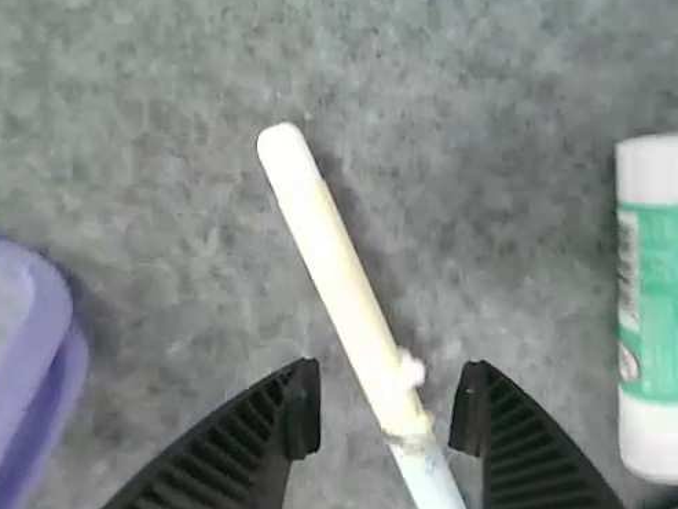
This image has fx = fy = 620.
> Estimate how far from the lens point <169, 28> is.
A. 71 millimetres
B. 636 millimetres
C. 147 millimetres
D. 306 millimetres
C
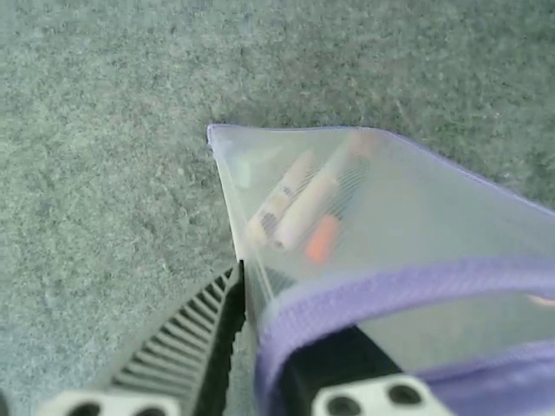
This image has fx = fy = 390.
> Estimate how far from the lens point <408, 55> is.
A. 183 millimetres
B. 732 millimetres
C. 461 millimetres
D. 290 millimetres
D
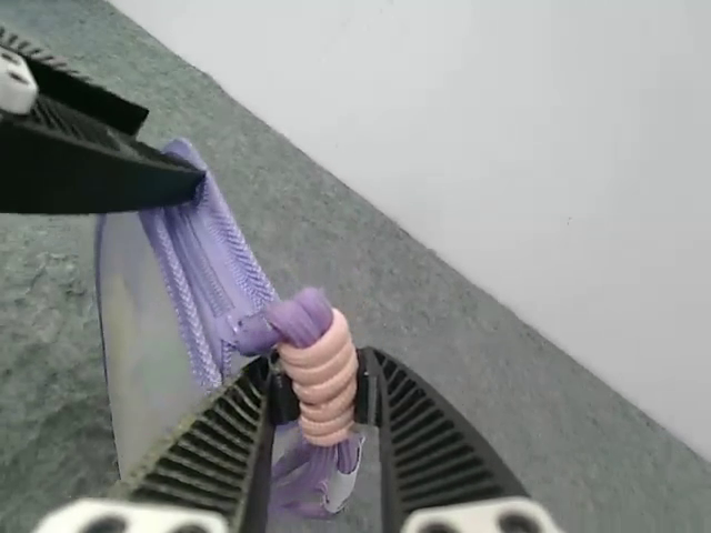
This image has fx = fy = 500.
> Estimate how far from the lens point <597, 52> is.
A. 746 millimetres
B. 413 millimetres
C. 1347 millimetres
B
